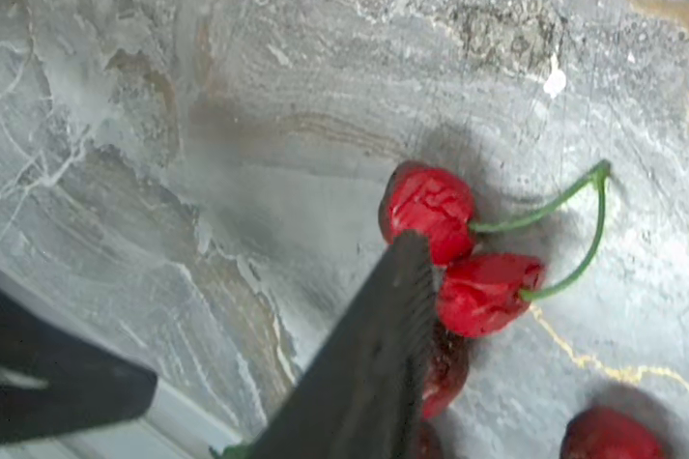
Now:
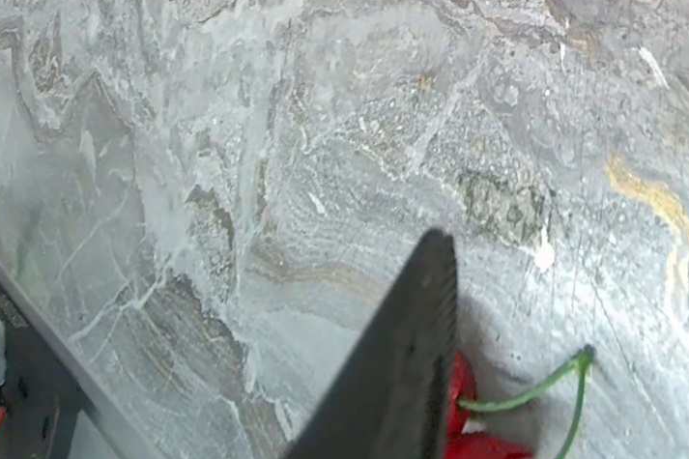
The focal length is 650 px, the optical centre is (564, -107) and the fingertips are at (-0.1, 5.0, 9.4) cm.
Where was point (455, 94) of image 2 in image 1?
out of view
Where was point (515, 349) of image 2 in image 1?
[522, 173]
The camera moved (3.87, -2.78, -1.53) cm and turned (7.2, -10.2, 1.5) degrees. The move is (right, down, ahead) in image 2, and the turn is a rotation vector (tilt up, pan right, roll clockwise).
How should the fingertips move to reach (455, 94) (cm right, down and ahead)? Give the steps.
In image 1: out of view, so can't triangulate
Depth by eye ≈ 23.0 cm
Right of the camera ≈ -3.8 cm
Down from the camera ≈ 6.7 cm
From the fingertips = (right, down, depth) - fingertips = (-3.8, 6.7, 23.0) - (-0.1, 5.0, 9.4) = (-3.7, 1.7, 13.6) cm
Between the fingers? no
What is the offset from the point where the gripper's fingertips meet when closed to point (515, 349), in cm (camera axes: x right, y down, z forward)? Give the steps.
In image 1: (522, 173)
Lens distortion: small
Corrected for the turn = (522, 173) rotated by (-7.2, 10.2, -1.5) degrees = (648, 278)
Disparity in x = 648 - 515 = 133 px
Pixels from centre = 648 - 564 = 84 px
Depth = (focal length * move right - pixels from centre * move ahead) / disparity = (650 * 3.87 - 84 * (-1.53)) / 133 = (2515.5 - (-128.52)) / 133 = 2644.02 / 133 = 19.9 cm
Right of the camera ≈ -1.5 cm
Down from the camera ≈ 13.1 cm
From the fingertips = (right, down, depth) - fingertips = (-1.5, 13.1, 19.9) - (-0.1, 5.0, 9.4) = (-1.4, 8.1, 10.5) cm
Between the fingers? no
